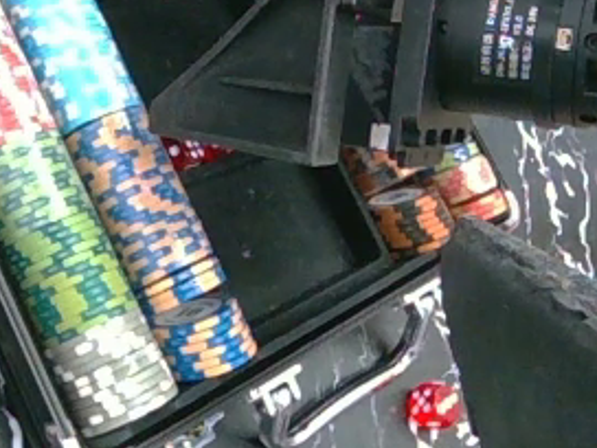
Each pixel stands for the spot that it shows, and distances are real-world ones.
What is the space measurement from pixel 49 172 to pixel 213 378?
10.1 centimetres

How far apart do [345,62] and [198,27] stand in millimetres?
171

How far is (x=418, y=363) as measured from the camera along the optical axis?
49.9 cm

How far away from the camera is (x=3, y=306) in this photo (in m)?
0.333

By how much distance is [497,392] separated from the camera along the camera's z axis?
5.17 inches

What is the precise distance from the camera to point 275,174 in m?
0.466

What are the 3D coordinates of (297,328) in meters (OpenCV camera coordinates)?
(-0.002, 0.042, 0.401)

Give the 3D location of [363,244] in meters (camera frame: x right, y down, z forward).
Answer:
(0.030, 0.009, 0.475)

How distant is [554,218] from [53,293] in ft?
1.204

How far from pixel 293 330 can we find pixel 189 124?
10.3 centimetres

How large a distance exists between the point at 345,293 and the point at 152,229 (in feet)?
0.359

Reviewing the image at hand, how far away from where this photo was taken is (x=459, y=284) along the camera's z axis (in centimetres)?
14.6

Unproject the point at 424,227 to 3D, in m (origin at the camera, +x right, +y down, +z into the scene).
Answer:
(0.058, 0.000, 0.467)

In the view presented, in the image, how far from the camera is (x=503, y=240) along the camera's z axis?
13.2 centimetres

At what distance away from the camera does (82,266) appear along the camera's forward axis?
33.9 cm

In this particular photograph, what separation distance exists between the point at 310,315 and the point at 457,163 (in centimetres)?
13.2

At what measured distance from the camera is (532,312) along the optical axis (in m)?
0.119

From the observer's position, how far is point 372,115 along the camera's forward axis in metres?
0.327
